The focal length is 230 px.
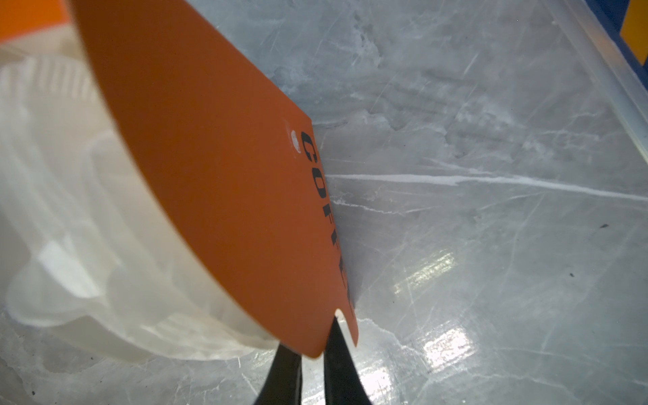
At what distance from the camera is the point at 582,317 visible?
13.2 cm

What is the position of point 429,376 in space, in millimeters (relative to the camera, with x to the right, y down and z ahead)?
(73, 109, 146)

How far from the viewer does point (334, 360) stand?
68 millimetres

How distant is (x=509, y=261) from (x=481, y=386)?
0.08 meters

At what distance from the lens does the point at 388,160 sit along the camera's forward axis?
148 millimetres

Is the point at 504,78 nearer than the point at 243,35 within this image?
Yes

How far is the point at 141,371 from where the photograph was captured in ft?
0.60

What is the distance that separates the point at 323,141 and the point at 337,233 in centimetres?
5.9

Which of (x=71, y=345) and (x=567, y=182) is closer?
(x=567, y=182)

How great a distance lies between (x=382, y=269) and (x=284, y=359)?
0.319ft

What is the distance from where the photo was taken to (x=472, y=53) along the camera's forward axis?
0.458 ft

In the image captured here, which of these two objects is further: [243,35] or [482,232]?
[243,35]

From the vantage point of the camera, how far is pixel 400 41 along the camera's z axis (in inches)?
5.76

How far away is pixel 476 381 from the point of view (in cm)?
14.2

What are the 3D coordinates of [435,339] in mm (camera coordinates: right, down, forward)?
(76, 86, 145)

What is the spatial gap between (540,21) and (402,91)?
8.5cm

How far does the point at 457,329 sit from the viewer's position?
5.63 inches

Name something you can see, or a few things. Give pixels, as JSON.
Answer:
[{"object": "filters", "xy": [70, 210]}, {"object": "orange card", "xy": [210, 175]}]
